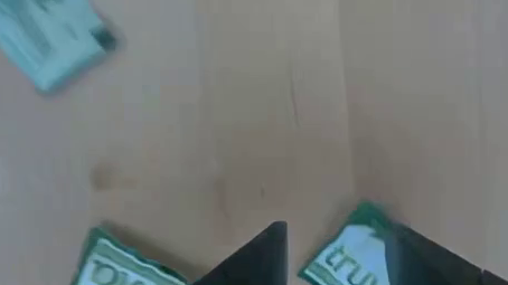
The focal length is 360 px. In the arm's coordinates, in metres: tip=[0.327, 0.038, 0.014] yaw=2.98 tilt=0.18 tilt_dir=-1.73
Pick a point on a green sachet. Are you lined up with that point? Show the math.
Green sachet: pixel (346, 269)
Spot straight below the gripper: (330, 215)
Gap right in the picture ≈ 0.007 m
Gap up in the picture ≈ -0.021 m
Picture right, in the arm's axes = (cos(yaw), sin(yaw)) = (cos(2.98), sin(2.98)) = (-0.987, 0.161)
Picture up, in the arm's axes = (-sin(yaw), cos(yaw)) = (-0.161, -0.987)
Move = gap right × picture right + gap up × picture up = 0.007 × (-0.987, 0.161) + (-0.021) × (-0.161, -0.987) = (-0.004, 0.022) m
Goal = tip + move = (0.327, 0.038) + (-0.004, 0.022) = (0.323, 0.060) m
Distance to move = √((-0.004)² + 0.022²) = 0.022 m
Lined up (within 0.02 m)? 0.022 ≥ 0.02, so no
